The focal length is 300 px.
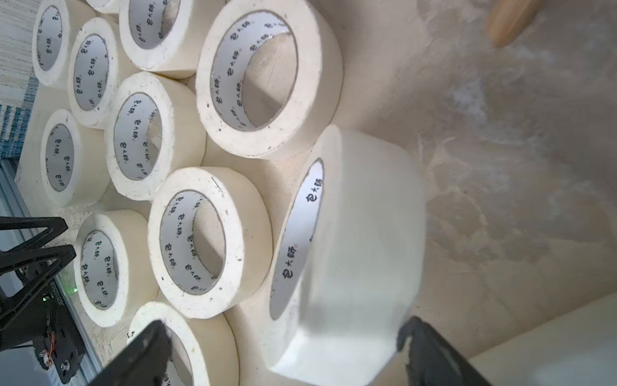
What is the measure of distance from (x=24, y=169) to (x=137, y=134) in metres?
0.373

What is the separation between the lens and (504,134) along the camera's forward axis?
176mm

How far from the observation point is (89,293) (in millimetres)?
332

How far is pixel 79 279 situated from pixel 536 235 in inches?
17.01

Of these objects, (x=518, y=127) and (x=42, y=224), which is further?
(x=42, y=224)

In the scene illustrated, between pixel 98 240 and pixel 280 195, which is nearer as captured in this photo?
pixel 280 195

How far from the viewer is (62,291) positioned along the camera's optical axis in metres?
0.431

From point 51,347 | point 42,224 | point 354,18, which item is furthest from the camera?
point 51,347

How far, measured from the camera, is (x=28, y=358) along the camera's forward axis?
48.3 cm

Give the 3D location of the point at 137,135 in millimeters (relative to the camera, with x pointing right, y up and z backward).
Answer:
(-192, 60, -316)

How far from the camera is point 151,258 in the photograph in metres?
0.274

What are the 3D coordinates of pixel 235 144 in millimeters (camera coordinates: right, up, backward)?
(-56, 35, -222)

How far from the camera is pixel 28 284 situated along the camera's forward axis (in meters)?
0.273

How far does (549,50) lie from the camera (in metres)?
0.165

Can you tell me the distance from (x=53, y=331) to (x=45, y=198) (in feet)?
0.636

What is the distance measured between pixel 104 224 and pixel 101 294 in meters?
0.084

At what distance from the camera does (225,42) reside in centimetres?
22.4

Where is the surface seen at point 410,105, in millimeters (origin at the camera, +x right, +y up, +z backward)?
(67, 54, -198)

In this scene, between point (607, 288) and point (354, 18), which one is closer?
point (607, 288)

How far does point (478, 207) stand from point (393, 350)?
0.373 ft

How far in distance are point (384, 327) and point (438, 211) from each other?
0.367 ft

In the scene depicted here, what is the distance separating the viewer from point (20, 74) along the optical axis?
48.6cm

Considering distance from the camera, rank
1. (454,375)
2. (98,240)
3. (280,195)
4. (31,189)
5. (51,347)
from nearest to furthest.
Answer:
(454,375), (280,195), (98,240), (51,347), (31,189)
